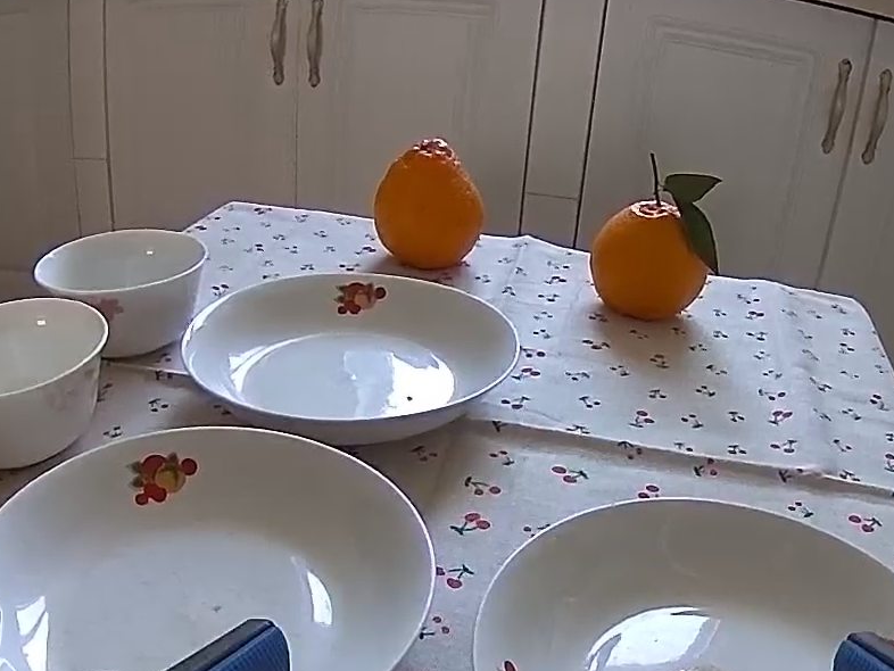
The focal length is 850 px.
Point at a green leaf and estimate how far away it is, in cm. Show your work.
Location: (696, 224)
Edges: (688, 201), (712, 271)
Size in the image = √((712 - 688)² + (271 - 201)²) = 74 px
True size ≈ 5.0 cm
Depth = focal length × true size / size in the image = 850 × 5.0 / 74 = 57.4 cm
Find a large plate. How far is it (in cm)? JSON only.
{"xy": [147, 543], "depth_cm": 32.5}
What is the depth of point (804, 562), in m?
0.342
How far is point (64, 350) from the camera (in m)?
0.394
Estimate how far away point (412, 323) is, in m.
0.512
